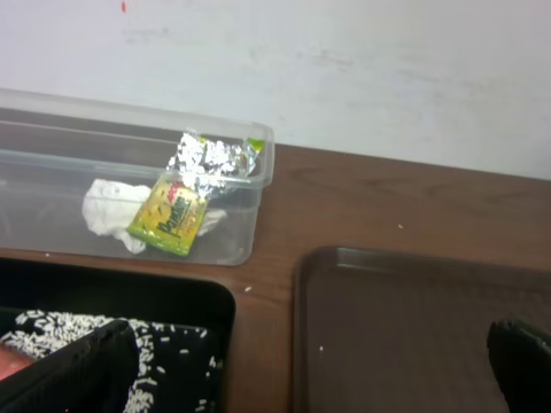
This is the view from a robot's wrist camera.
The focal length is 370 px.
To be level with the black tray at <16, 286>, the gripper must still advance 14.0 cm.
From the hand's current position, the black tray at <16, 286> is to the left.
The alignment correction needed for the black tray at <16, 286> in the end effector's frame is 21.0 cm to the left and 9.4 cm down.
